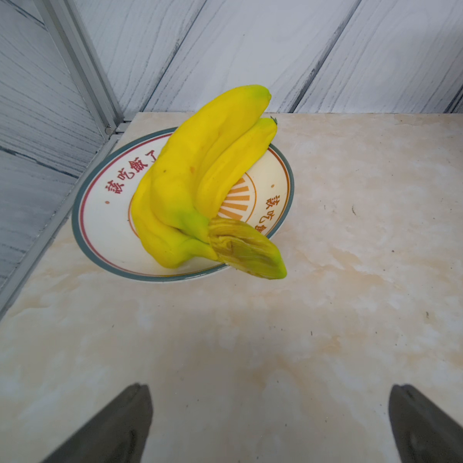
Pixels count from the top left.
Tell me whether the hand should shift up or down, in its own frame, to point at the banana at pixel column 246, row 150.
Up.
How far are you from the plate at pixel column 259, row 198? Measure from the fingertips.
0.180 metres.
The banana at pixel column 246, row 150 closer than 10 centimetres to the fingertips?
No.
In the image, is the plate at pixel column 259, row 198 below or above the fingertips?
Above.
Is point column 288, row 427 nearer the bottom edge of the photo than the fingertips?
Yes.
